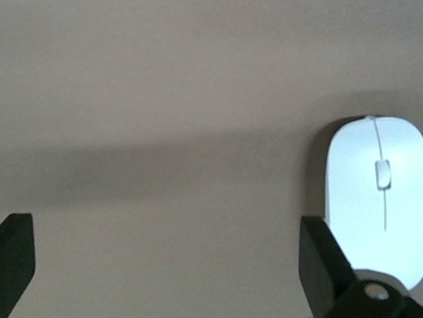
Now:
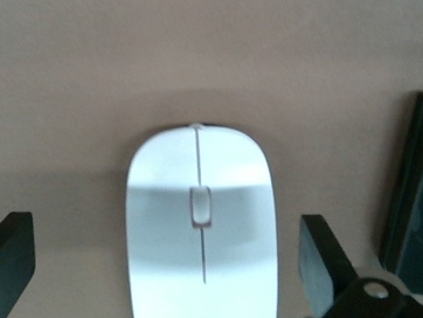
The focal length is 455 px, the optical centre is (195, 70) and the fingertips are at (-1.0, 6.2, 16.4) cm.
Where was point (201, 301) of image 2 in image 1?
[383, 242]
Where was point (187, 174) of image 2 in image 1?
[372, 152]
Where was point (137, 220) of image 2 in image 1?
[336, 185]
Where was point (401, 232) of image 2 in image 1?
out of view
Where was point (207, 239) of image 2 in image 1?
[388, 198]
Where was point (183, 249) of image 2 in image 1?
[371, 206]
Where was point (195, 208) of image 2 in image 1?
[379, 176]
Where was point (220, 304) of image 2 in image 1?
[395, 245]
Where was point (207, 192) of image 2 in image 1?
[387, 164]
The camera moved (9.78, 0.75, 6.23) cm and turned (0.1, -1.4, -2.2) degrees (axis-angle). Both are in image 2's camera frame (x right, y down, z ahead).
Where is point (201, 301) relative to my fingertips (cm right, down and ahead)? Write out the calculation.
Match in image 1: (383, 242)
Lens distortion: small
Corrected for the turn = (383, 242) rotated by (-0.1, 1.4, 2.2) degrees = (389, 252)
Parallax in x = 389 − 201 = 188 px
Pixels from centre = 389 − 195 = 194 px
Depth = (focal length × move right − pixels from centre × move ahead) / parallax = (455 × 9.78 − 194 × 6.23) / 188 = (4449.9 − 1208.62) / 188 = 3241.28 / 188 = 17.2 cm
Right of the camera = (x − centre x) × depth / focal length = (201 − 195) × 17.2 / 455 = 0.2 cm
Down from the camera = (y − centre y) × depth / focal length = (301 − 70) × 17.2 / 455 = 8.7 cm
From the fingertips = (right, down, depth) − fingertips = (0.2, 8.7, 17.2) − (-1.0, 6.2, 16.4) = (1.2, 2.5, 0.8) cm
Between the fingers? no
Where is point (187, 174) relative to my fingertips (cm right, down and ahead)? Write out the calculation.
Match in image 1: (372, 152)
Lens distortion: small
Corrected for the turn = (372, 152) rotated by (-0.1, 1.4, 2.2) degrees = (382, 161)
Parallax in x = 382 − 187 = 195 px
Pixels from centre = 382 − 195 = 187 px
Depth = (focal length × move right − pixels from centre × move ahead) / parallax = (455 × 9.78 − 187 × 6.23) / 195 = (4449.9 − 1165.01) / 195 = 3284.89 / 195 = 16.8 cm
Right of the camera = (x − centre x) × depth / focal length = (187 − 195) × 16.8 / 455 = -0.3 cm
Down from the camera = (y − centre y) × depth / focal length = (174 − 70) × 16.8 / 455 = 3.8 cm
From the fingertips = (right, down, depth) − fingertips = (-0.3, 3.8, 16.8) − (-1.0, 6.2, 16.4) = (0.7, -2.4, 0.4) cm
Between the fingers? no
